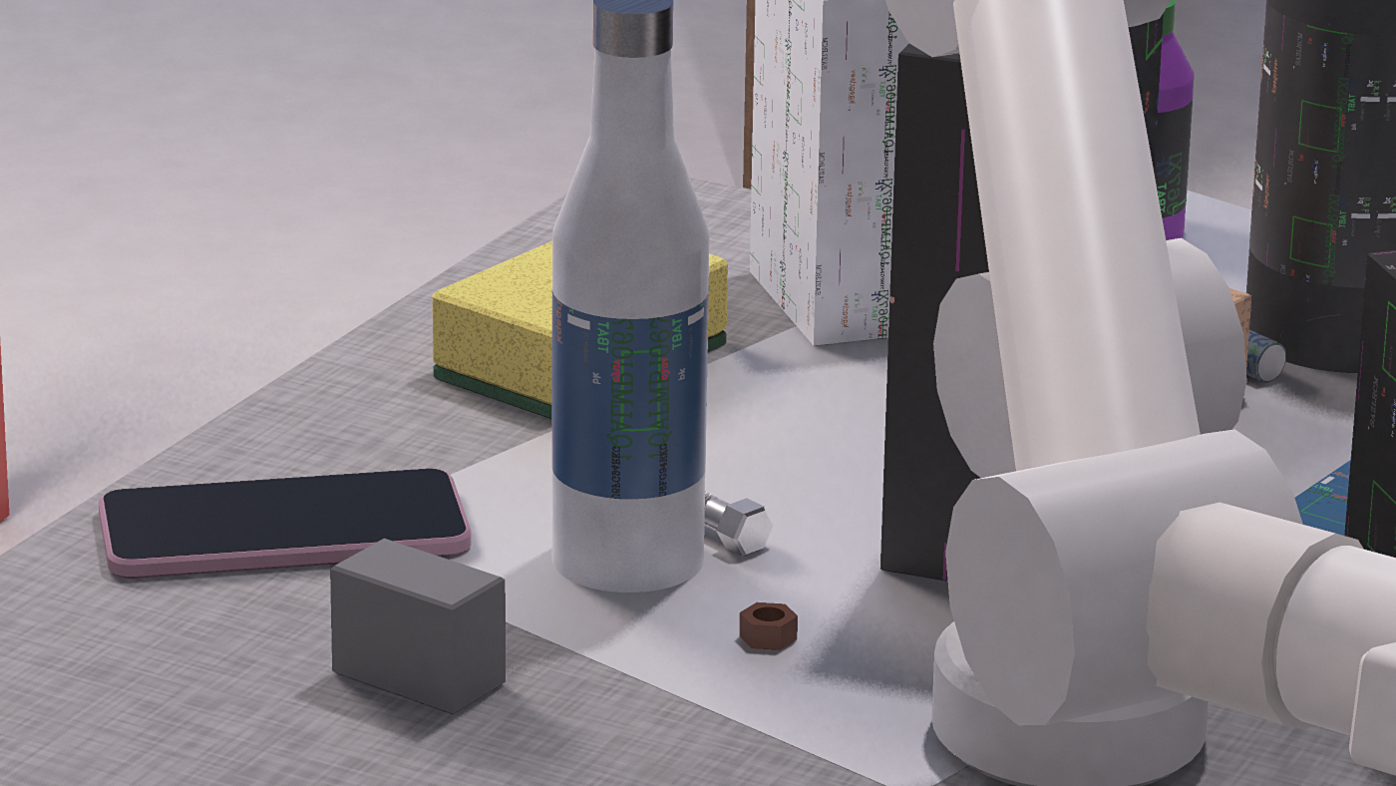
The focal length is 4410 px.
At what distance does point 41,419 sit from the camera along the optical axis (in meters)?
3.397

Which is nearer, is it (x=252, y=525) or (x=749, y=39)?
(x=252, y=525)

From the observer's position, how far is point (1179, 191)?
2.048 m

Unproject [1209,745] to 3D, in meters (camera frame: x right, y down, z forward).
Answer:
(0.186, 0.128, 1.605)

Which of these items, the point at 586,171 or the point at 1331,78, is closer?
the point at 586,171

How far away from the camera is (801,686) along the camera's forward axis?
1.642 metres

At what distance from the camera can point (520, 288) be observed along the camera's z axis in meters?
1.890

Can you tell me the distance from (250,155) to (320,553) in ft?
7.335

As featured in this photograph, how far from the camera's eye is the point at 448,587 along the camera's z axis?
1614 millimetres

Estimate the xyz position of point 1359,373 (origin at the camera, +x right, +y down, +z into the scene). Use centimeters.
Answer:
(24.2, -0.7, 161.5)

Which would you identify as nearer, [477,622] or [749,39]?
[477,622]

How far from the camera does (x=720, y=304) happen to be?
1.928 m

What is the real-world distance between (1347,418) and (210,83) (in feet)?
7.750

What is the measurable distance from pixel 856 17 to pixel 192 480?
13.61 inches

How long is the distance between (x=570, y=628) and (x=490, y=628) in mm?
67

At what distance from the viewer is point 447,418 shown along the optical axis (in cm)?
186.3

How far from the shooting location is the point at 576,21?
14.047 feet
